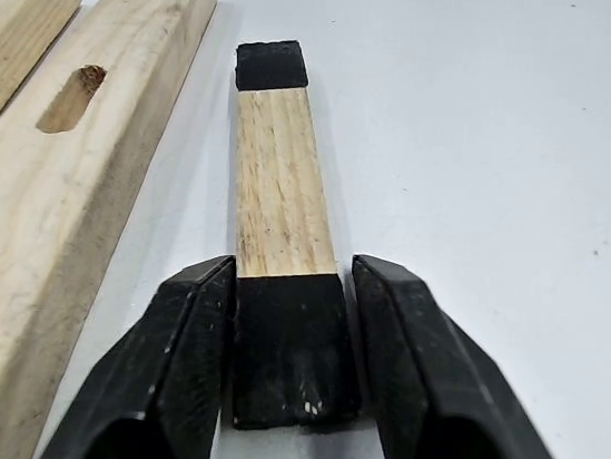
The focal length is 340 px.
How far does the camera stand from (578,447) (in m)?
0.080

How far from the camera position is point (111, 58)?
0.120 metres

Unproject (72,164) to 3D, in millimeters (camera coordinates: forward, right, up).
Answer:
(93, -64, 18)

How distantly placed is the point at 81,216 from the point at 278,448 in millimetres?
76

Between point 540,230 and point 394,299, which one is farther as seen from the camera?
point 540,230

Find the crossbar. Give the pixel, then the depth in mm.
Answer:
(281, 179), 109 mm

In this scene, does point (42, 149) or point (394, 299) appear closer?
point (394, 299)

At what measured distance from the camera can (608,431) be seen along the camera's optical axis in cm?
8.1

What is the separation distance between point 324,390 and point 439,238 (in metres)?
0.062

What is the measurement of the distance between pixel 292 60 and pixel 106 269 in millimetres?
105

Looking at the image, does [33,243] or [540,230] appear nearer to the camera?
[33,243]

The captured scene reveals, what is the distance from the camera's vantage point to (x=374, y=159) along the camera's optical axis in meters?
0.126

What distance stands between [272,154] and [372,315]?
6.4 centimetres

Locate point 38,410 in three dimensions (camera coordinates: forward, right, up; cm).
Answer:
(7.4, -6.1, -4.1)

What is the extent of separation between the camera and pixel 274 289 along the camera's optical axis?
0.291 feet

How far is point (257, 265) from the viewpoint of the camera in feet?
0.302

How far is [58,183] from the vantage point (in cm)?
8.9

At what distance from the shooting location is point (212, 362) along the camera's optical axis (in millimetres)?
73
